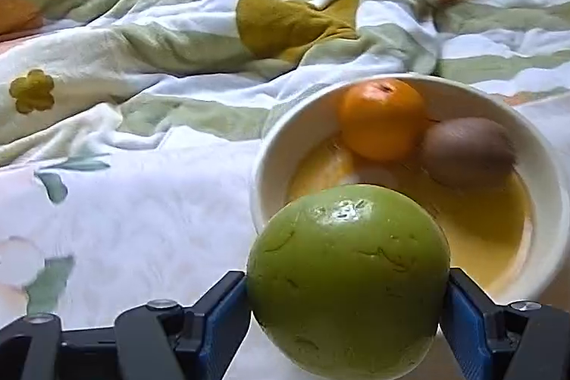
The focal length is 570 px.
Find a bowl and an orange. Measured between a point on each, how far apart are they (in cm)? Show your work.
Bowl: pixel (309, 122), depth ≈ 37.7 cm
Orange: pixel (381, 115), depth ≈ 35.1 cm
Offset across the image ≈ 4.6 cm
Depth offset = 37.7 − 35.1 = 2.6 cm
Total distance = √(offset across the image² + depth offset²) = √(4.6² + 2.6²) = 5.3 cm
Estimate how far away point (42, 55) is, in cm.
67.7
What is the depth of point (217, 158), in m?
0.392
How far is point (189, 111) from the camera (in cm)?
66.8
